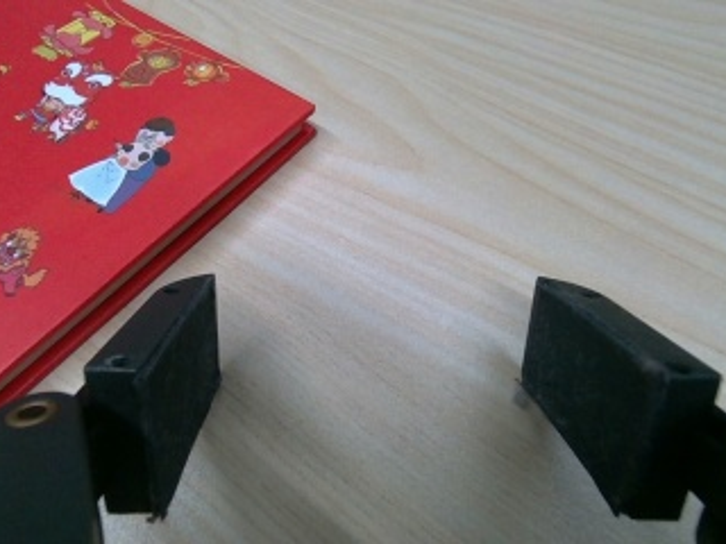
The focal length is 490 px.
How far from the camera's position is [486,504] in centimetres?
9.4

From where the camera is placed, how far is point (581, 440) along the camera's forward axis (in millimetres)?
78

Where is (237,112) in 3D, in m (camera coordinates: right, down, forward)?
(-0.033, -0.042, 0.128)

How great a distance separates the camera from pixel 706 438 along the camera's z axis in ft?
0.21

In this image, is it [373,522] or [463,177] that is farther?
[463,177]

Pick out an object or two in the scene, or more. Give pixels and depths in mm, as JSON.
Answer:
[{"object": "red book", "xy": [14, 191], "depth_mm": 110}]

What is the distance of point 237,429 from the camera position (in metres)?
0.10

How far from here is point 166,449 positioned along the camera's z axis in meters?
0.06

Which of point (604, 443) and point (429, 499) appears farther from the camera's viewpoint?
point (429, 499)

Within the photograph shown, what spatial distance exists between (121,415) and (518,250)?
0.322ft

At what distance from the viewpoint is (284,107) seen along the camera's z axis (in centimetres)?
13.1

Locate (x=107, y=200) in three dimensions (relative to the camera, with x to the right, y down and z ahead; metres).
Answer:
(-0.060, -0.017, 0.111)

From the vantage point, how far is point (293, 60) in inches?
6.22

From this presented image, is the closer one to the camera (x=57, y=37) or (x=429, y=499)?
(x=429, y=499)

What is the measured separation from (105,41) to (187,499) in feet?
0.43

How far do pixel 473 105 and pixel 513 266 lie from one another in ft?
0.19

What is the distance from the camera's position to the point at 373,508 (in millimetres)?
92

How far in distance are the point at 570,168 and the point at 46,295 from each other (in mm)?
134
